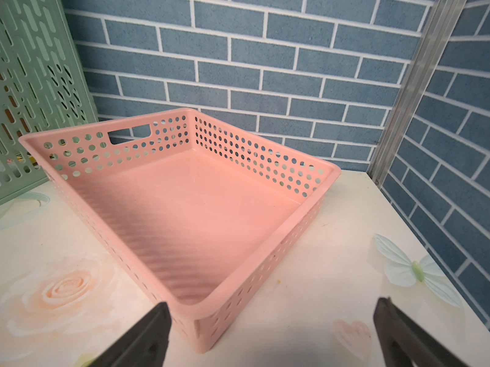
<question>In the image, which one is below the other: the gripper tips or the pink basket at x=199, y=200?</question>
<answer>The gripper tips.</answer>
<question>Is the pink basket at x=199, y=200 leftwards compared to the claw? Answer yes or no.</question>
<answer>Yes</answer>
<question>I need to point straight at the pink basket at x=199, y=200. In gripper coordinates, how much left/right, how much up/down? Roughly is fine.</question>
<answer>Left by 11 centimeters and down by 7 centimeters.</answer>
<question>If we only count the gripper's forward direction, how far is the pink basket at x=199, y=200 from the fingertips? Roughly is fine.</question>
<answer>About 22 centimeters.</answer>
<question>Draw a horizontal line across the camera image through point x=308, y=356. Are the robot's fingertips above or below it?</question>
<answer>Above.</answer>
